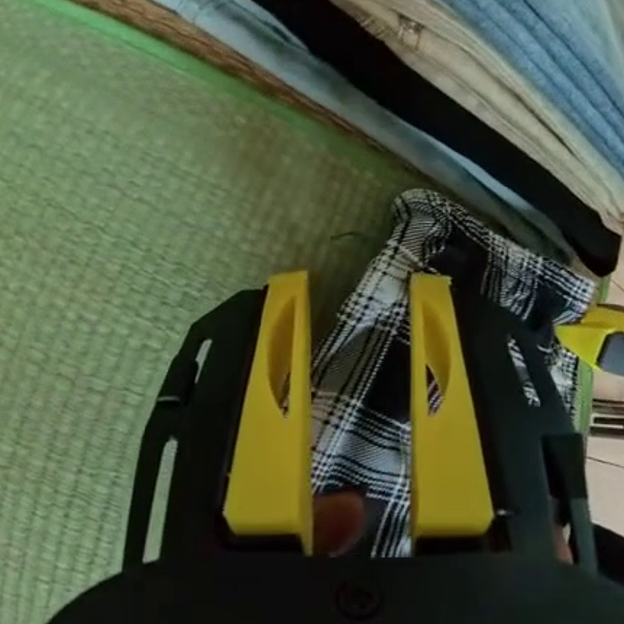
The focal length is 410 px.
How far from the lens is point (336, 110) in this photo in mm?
220

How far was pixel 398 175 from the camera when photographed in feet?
0.721

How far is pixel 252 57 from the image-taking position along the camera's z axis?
0.653ft

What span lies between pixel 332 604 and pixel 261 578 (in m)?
0.011

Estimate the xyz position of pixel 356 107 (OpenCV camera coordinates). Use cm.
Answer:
(2.4, -11.9, 21.9)

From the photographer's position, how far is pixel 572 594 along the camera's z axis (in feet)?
0.142

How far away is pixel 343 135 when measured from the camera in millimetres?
213

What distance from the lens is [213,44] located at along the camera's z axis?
0.638 ft

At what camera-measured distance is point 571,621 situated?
40 millimetres

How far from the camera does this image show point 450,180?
0.746 feet

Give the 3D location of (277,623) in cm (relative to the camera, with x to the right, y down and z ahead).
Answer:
(-0.6, 4.2, 4.7)

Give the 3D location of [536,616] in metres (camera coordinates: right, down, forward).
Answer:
(0.030, 0.043, 0.042)

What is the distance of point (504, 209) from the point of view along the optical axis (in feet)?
0.757
